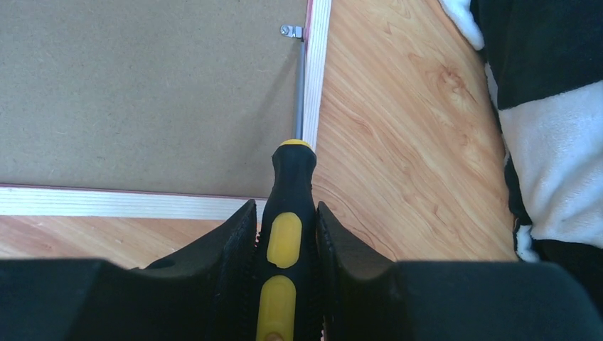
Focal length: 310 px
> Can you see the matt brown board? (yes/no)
yes
